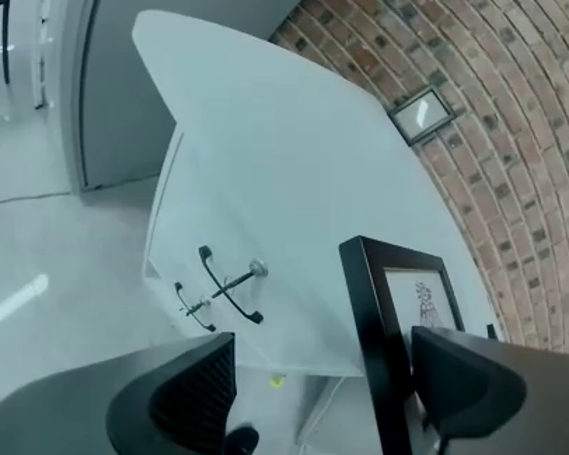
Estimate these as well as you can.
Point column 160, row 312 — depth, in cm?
63.5
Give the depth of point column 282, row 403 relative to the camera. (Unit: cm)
70.0
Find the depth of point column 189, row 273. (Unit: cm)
30.7
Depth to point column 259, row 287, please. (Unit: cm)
20.9
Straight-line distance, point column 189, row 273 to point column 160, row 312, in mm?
472
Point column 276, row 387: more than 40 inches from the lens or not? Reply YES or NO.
NO.
